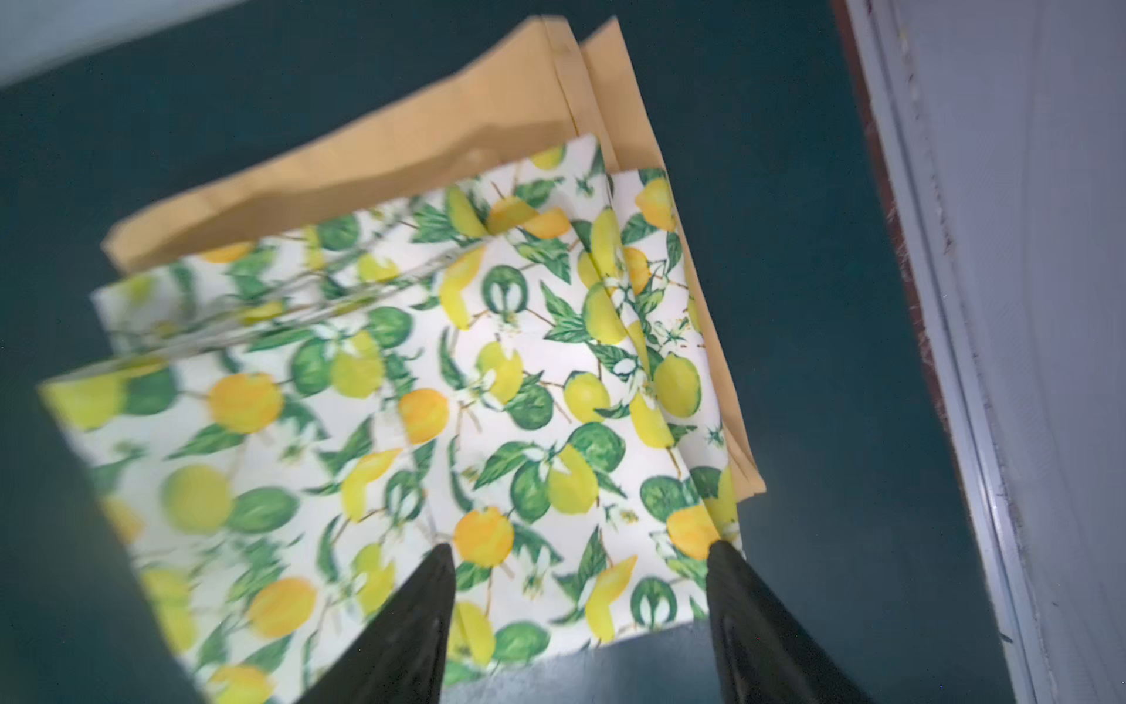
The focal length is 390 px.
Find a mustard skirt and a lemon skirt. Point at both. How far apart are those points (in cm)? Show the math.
Mustard skirt: at (396, 153), depth ≈ 17.3 cm
Lemon skirt: at (427, 396), depth ≈ 16.1 cm
Offset across the image ≈ 10.0 cm
Depth offset = 17.3 − 16.1 = 1.2 cm
Distance = √(offset across the image² + depth offset²) = √(10.0² + 1.2²) = 10.1 cm
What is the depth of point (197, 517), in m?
0.153
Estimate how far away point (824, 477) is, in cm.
21.4
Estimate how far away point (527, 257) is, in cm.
15.3
